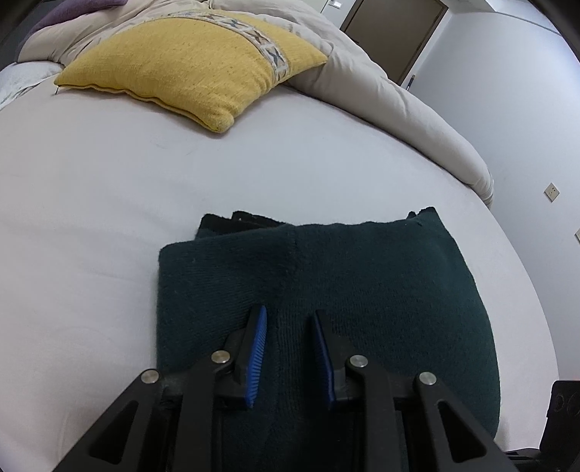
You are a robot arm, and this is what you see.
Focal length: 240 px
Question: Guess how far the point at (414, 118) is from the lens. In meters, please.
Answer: Depth: 0.524 m.

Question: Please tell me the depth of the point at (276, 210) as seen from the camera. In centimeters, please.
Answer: Maybe 18.6 cm.

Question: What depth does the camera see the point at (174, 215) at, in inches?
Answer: About 5.7 in from the camera.

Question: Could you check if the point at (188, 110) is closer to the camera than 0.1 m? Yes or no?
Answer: No.

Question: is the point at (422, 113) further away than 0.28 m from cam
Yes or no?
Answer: Yes.

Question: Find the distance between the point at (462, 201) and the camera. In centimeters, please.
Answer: 48.4 cm or so.

